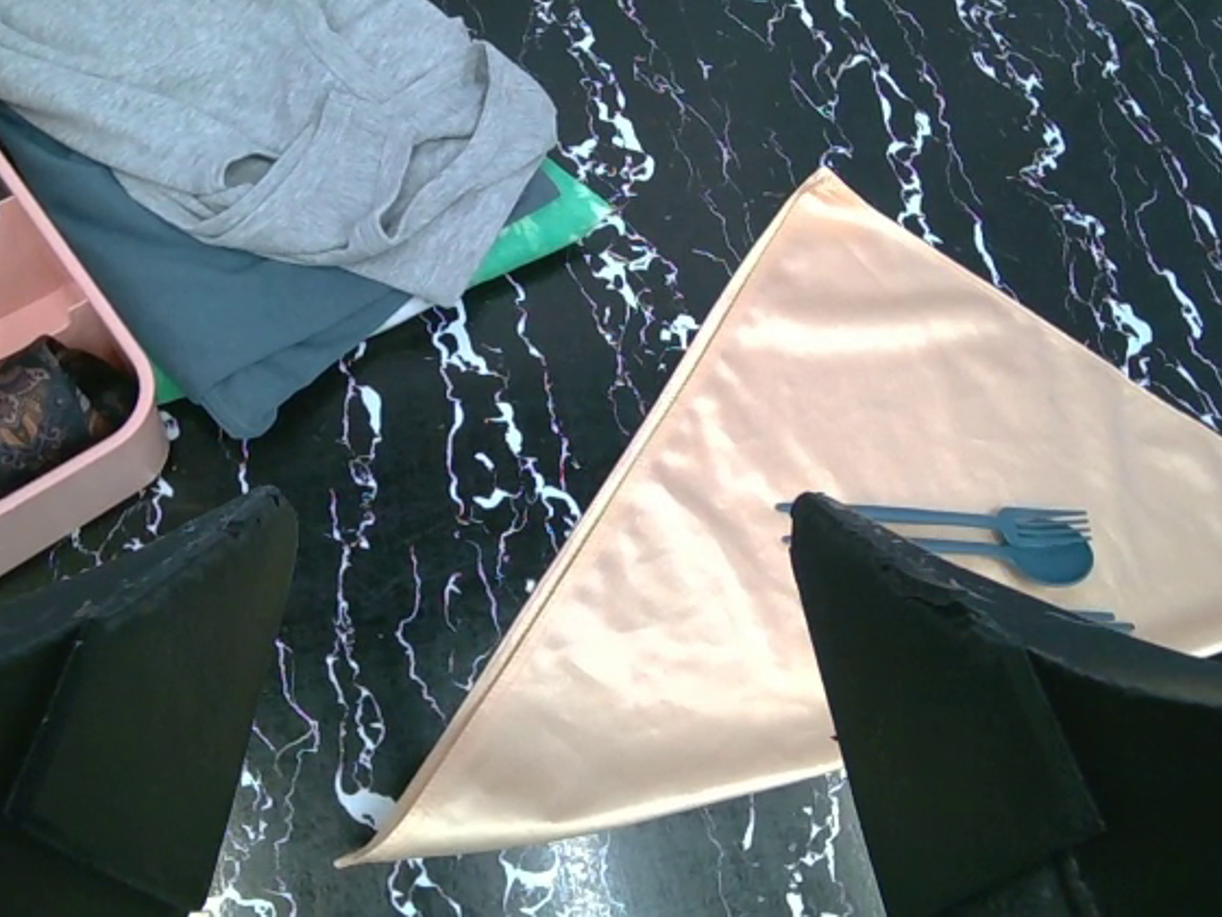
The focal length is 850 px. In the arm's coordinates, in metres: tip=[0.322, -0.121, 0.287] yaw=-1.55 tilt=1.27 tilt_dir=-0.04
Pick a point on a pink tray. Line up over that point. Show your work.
Pink tray: at (5, 286)
Going straight down, the gripper lands at: (435, 665)
Offset right in the image ≈ -0.211 m
Offset up in the image ≈ 0.158 m
Image right, in the arm's axes = (cos(yaw), sin(yaw)) = (cos(-1.55), sin(-1.55)) = (0.021, -1.000)
Image up, in the arm's axes = (-sin(yaw), cos(yaw)) = (1.000, 0.021)
Move = offset right · image right + offset up · image up = -0.211 · (0.021, -1.000) + 0.158 · (1.000, 0.021) = (0.154, 0.214) m
Target = tip + move = (0.322, -0.121) + (0.154, 0.214) = (0.476, 0.093) m
Length of the move = √(0.154² + 0.214²) = 0.264 m
Lined up before the move (within 0.02 m)? 0.264 ≥ 0.02, so no
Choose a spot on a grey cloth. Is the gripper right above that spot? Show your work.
Grey cloth: at (301, 112)
Going straight down, the gripper lands at: (435, 665)
Offset right in the image ≈ -0.089 m
Offset up in the image ≈ 0.259 m
Image right, in the arm's axes = (cos(yaw), sin(yaw)) = (cos(-1.55), sin(-1.55)) = (0.021, -1.000)
Image up, in the arm's axes = (-sin(yaw), cos(yaw)) = (1.000, 0.021)
Move = offset right · image right + offset up · image up = -0.089 · (0.021, -1.000) + 0.259 · (1.000, 0.021) = (0.257, 0.094) m
Target = tip + move = (0.322, -0.121) + (0.257, 0.094) = (0.579, -0.027) m
Length of the move = √(0.257² + 0.094²) = 0.274 m
Lined up (within 0.02 m)? 0.274 ≥ 0.02, so no
